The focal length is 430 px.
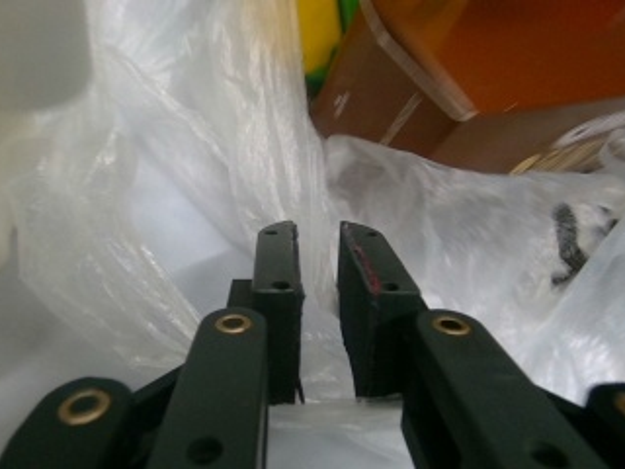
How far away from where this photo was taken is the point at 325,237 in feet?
0.348

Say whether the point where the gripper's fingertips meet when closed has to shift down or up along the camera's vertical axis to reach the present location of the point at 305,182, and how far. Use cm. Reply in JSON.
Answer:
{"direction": "up", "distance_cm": 2.1}

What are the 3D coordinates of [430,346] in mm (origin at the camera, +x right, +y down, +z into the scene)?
(17, 17, 65)

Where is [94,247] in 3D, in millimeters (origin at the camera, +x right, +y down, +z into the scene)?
(-47, 3, 87)

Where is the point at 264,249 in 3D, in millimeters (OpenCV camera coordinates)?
(-10, 3, 87)

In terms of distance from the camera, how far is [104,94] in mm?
110

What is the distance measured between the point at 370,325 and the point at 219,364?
28 mm

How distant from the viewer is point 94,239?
0.288ft

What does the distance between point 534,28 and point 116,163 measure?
0.417 feet

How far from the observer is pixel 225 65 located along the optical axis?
11.9 cm

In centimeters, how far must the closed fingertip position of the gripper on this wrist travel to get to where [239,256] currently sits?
2.2

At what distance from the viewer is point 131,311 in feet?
0.278

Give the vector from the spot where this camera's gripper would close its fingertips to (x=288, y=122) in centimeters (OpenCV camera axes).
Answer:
(-0.6, -3.8, 0.1)

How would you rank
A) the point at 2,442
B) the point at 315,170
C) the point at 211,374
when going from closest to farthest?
the point at 211,374 < the point at 2,442 < the point at 315,170

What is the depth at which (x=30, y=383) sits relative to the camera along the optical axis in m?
0.077

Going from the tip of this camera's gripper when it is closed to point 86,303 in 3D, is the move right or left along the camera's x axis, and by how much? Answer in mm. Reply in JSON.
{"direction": "left", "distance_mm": 45}

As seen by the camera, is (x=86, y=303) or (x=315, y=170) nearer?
(x=86, y=303)

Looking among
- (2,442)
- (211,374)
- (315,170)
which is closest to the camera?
(211,374)

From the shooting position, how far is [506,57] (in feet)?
0.393

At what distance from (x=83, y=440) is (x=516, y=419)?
0.170 feet

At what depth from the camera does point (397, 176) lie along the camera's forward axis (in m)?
0.113

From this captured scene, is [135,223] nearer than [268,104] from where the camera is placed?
Yes

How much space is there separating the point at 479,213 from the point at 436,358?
72mm

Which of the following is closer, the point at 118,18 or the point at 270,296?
the point at 270,296

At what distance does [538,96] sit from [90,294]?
0.391 ft

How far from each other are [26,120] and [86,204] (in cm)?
2.8

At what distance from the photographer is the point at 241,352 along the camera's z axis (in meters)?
0.062
